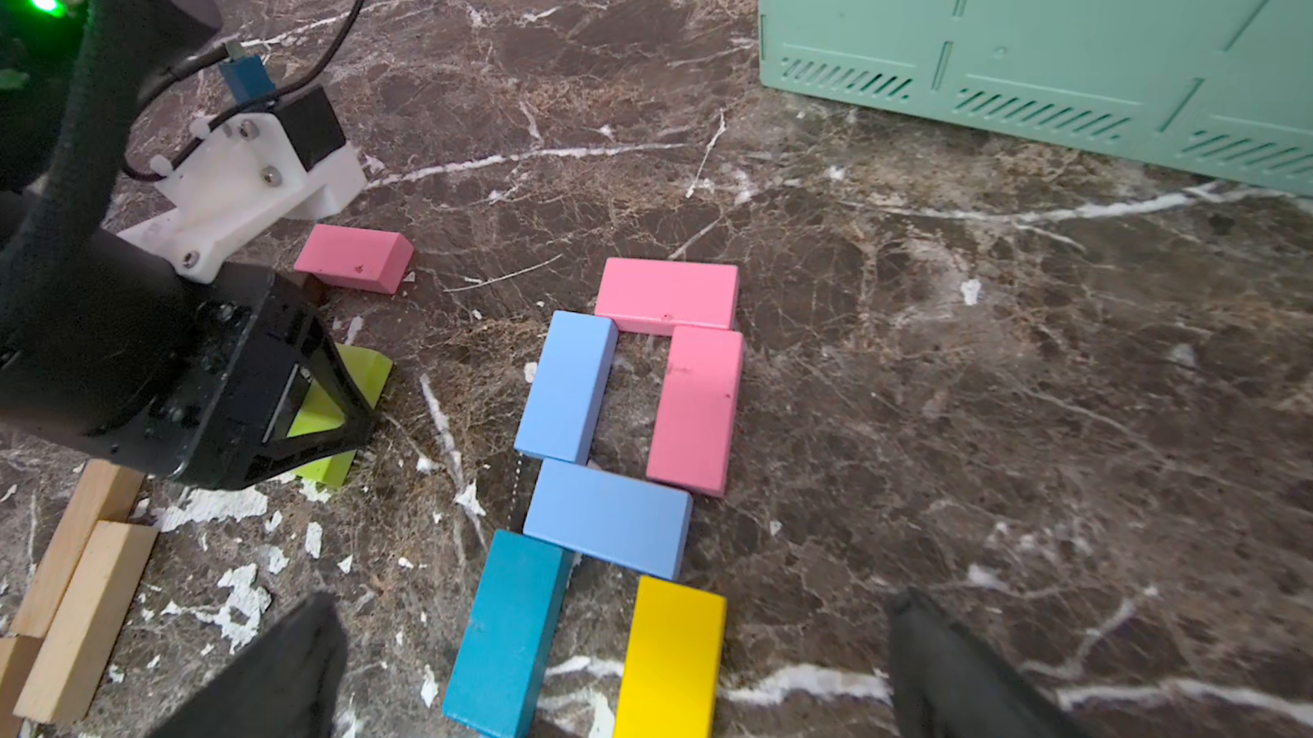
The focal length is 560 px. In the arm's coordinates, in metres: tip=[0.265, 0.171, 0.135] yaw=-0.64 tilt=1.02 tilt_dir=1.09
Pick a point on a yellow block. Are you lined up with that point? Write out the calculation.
Yellow block: pixel (665, 688)
Spot straight below the gripper: (698, 642)
Gap right in the picture ≈ -0.012 m
Gap up in the picture ≈ -0.013 m
Picture right, in the arm's axes = (cos(yaw), sin(yaw)) = (cos(-0.64), sin(-0.64)) = (0.802, -0.597)
Picture up, in the arm's axes = (-sin(yaw), cos(yaw)) = (0.597, 0.802)
Move = gap right × picture right + gap up × picture up = -0.012 × (0.802, -0.597) + (-0.013) × (0.597, 0.802) = (-0.017, -0.003) m
Target = tip + move = (0.265, 0.171) + (-0.017, -0.003) = (0.248, 0.168) m
Distance to move = √((-0.017)² + (-0.003)²) = 0.017 m
Lined up (within 0.02 m)? 0.017 < 0.02, so yes
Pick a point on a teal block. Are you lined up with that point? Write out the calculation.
Teal block: pixel (508, 635)
Spot straight below the gripper: (698, 642)
Gap right in the picture ≈ -0.069 m
Gap up in the picture ≈ 0.002 m
Picture right, in the arm's axes = (cos(yaw), sin(yaw)) = (cos(-0.64), sin(-0.64)) = (0.802, -0.597)
Picture up, in the arm's axes = (-sin(yaw), cos(yaw)) = (0.597, 0.802)
Move = gap right × picture right + gap up × picture up = -0.069 × (0.802, -0.597) + 0.002 × (0.597, 0.802) = (-0.054, 0.043) m
Target = tip + move = (0.265, 0.171) + (-0.054, 0.043) = (0.211, 0.214) m
Distance to move = √((-0.054)² + 0.043²) = 0.069 m
Lined up (within 0.02 m)? 0.069 ≥ 0.02, so no
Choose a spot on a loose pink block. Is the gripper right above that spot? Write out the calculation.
Loose pink block: pixel (355, 255)
Spot straight below the gripper: (698, 642)
Gap right in the picture ≈ -0.172 m
Gap up in the picture ≈ 0.171 m
Picture right, in the arm's axes = (cos(yaw), sin(yaw)) = (cos(-0.64), sin(-0.64)) = (0.802, -0.597)
Picture up, in the arm's axes = (-sin(yaw), cos(yaw)) = (0.597, 0.802)
Move = gap right × picture right + gap up × picture up = -0.172 × (0.802, -0.597) + 0.171 × (0.597, 0.802) = (-0.036, 0.240) m
Target = tip + move = (0.265, 0.171) + (-0.036, 0.240) = (0.229, 0.411) m
Distance to move = √((-0.036)² + 0.240²) = 0.243 m
Lined up (within 0.02 m)? 0.243 ≥ 0.02, so no
